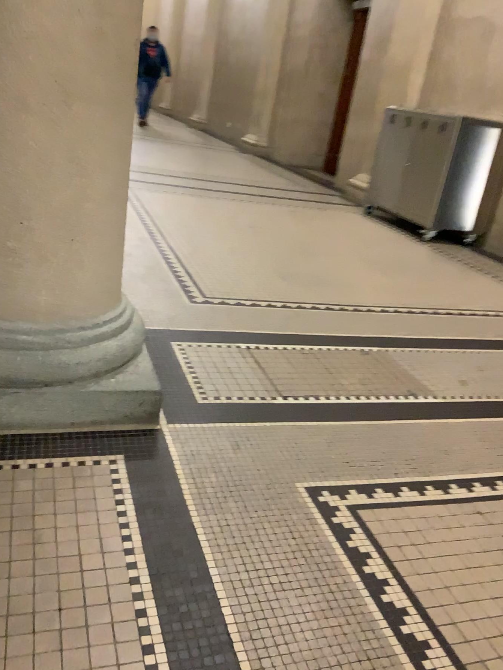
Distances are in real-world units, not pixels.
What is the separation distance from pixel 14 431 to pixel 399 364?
4.94 feet

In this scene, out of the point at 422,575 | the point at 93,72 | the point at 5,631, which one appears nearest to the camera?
the point at 5,631

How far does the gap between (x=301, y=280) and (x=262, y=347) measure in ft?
3.60

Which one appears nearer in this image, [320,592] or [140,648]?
[140,648]

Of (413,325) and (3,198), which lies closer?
(3,198)

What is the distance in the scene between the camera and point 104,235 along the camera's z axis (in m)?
1.65

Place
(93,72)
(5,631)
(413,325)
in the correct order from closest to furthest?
(5,631), (93,72), (413,325)

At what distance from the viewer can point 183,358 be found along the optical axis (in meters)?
2.17

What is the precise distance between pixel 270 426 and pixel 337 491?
33 cm

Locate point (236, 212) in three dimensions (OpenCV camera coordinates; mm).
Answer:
(-122, -993, 4853)

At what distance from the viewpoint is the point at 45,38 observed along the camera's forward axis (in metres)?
1.34

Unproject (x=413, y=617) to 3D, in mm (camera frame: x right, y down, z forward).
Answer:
(327, 569, 1211)

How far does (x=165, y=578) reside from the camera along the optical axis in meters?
1.19

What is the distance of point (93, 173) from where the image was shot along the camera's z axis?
1.54 meters

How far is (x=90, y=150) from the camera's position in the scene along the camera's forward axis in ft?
4.95

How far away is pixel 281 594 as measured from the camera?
3.94 ft

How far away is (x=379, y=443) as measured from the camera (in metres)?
1.84

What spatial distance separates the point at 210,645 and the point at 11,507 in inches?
21.3

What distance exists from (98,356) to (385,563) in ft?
3.02

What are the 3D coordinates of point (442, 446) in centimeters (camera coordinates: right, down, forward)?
(60, 35, 189)

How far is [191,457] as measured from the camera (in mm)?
1592

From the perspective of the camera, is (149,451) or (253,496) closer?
(253,496)

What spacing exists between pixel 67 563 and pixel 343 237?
392 centimetres
